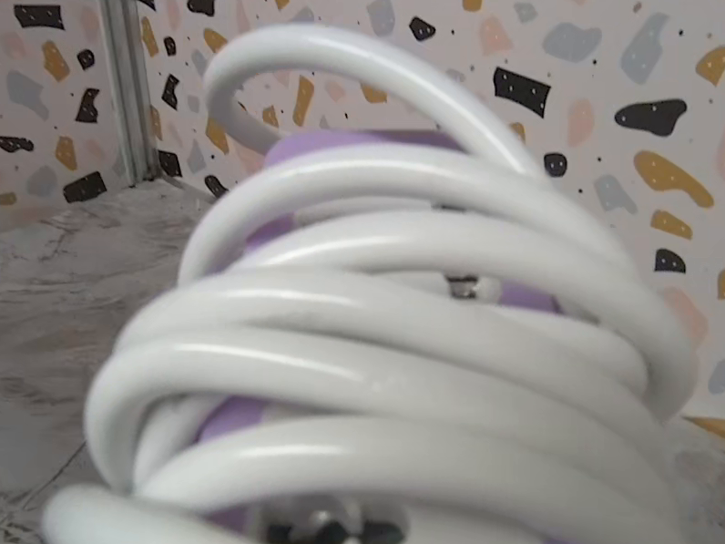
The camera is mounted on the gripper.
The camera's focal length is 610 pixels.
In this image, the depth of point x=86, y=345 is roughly 53 centimetres.
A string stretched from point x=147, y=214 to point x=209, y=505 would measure 73 centimetres.
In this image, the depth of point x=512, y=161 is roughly 9 centimetres.
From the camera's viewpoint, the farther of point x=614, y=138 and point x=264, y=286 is point x=614, y=138.
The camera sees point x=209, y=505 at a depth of 6 centimetres.
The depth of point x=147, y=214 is 75 centimetres.
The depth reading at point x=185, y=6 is 75 centimetres.
